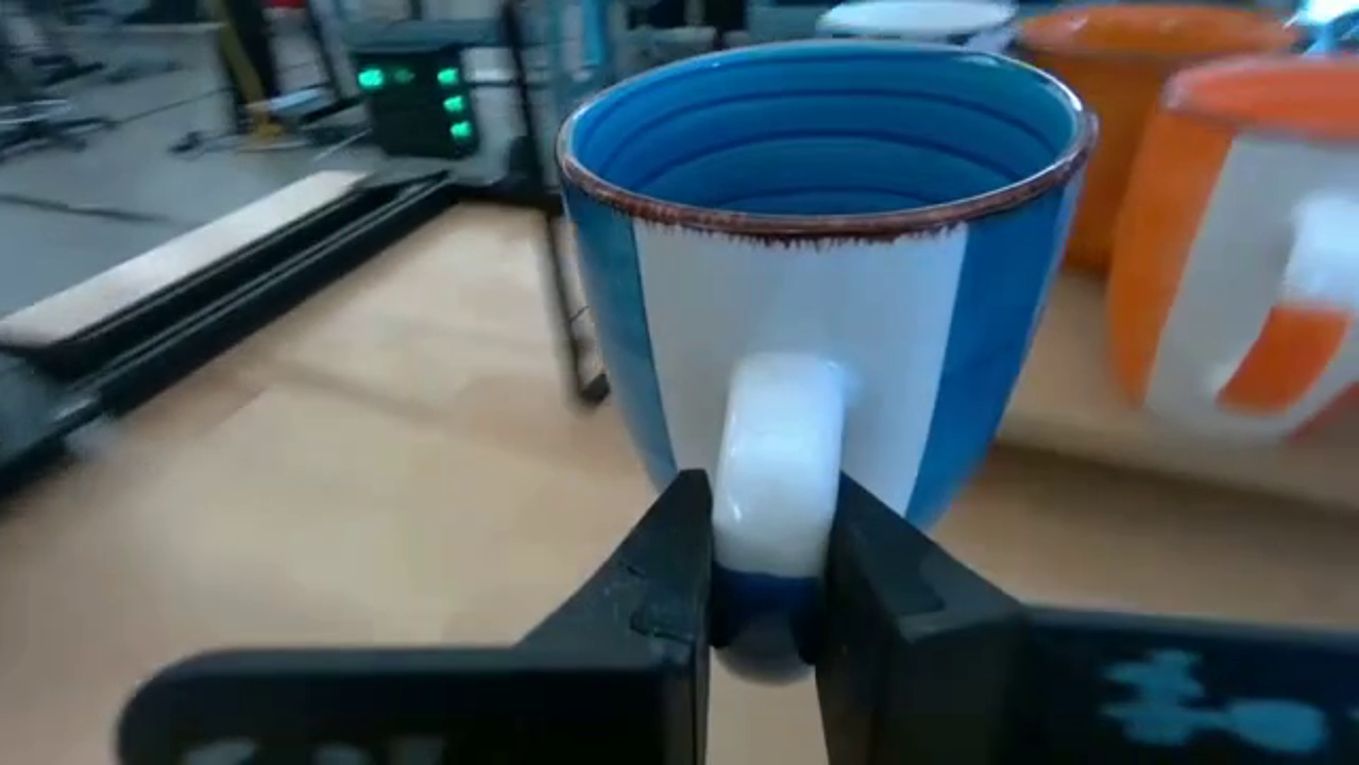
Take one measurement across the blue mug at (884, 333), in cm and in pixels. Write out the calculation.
Physical span ≈ 7.3 cm
Edge pixels: (618, 398), (1046, 295)
Apparent span = √((1046 − 618)² + (398 − 295)²) = 440 px
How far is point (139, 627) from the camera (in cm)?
25.7
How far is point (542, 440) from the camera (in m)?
0.327
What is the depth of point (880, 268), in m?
0.091
